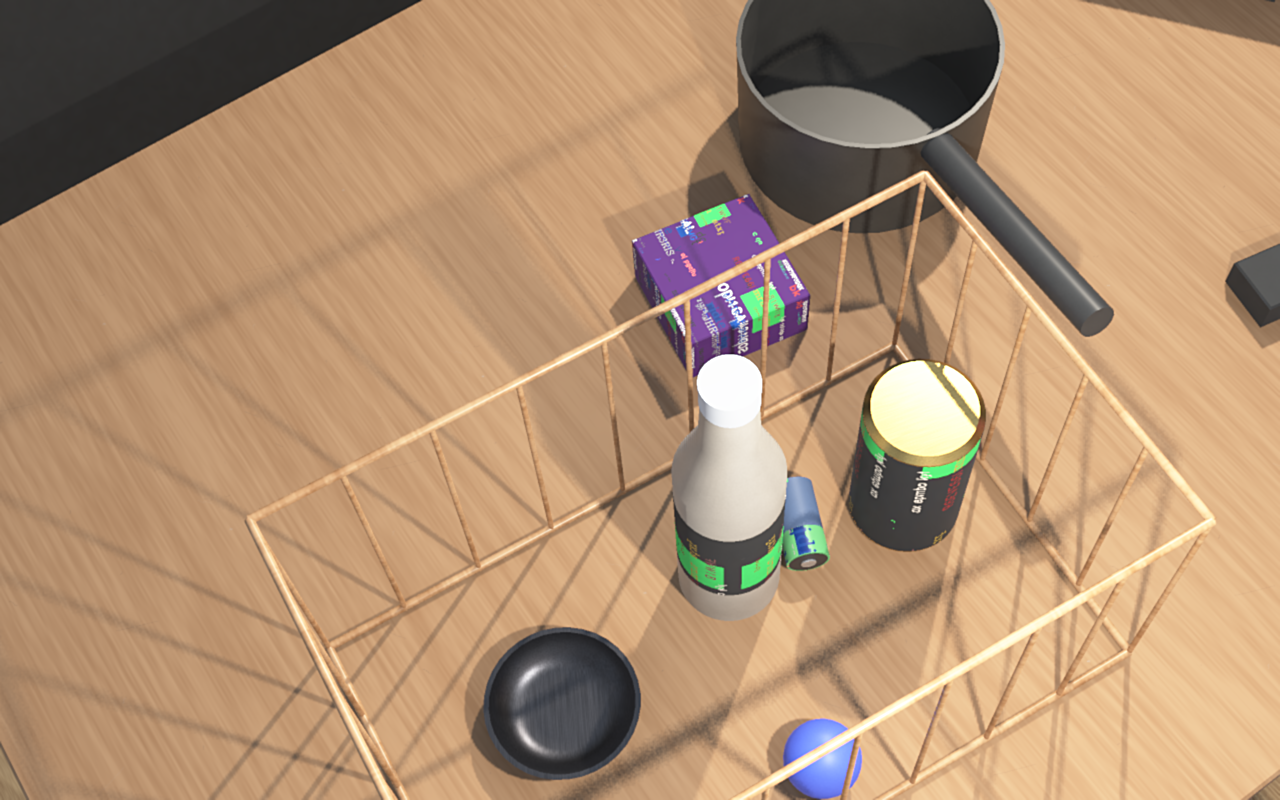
Q: So how far away from us is the ball at 827,768 in this picture? Tell me briefly.
A: Along the camera's viewing axis, the ball at 827,768 is 33.6 inches out.
Q: What is the distance between the camera and the bowl at 562,703? Tell me briefly.
A: Measured from the camera, the bowl at 562,703 is 36.0 inches away.
Q: From where this photo was taken, how far away is the spot at 1216,115? Tell me briefly.
A: Looking through the camera, the spot at 1216,115 is about 43.3 inches away.
Q: What's the z-distance of the spot at 921,67 from the camera? Tell me briefly.
A: Relative to the camera, the spot at 921,67 sits at a depth of 44.3 inches.
Q: Say whether the pot at 885,99 is located less than 20 inches from the camera that shot this.
A: no
Q: Would the bottle at 729,497 be more than 76 inches from the camera in this shot?
A: no
Q: Estimate depth: the spot at 890,330. Tell me briefly.
A: The spot at 890,330 appears at a camera distance of 40.5 inches.
Q: i need the depth for the spot at 1013,205
Tell me briefly.
A: The camera sees the spot at 1013,205 at a depth of 37.1 inches.
